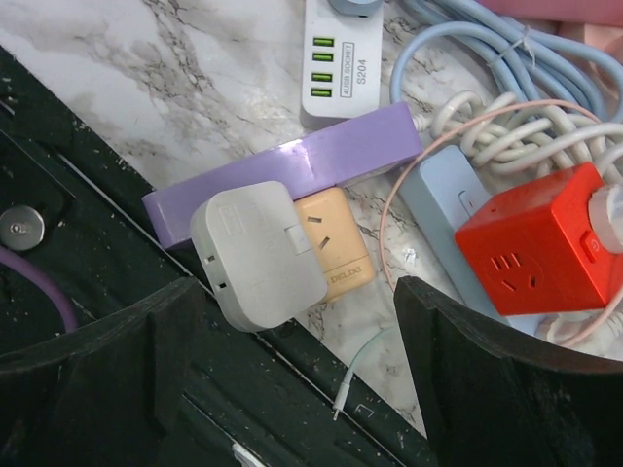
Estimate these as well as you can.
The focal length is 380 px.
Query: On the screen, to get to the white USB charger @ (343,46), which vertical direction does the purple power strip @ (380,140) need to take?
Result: up
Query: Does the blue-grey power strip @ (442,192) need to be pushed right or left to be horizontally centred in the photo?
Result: left
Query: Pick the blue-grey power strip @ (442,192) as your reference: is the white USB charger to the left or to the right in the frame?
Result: left
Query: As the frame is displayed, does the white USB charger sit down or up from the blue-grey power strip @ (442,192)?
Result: up
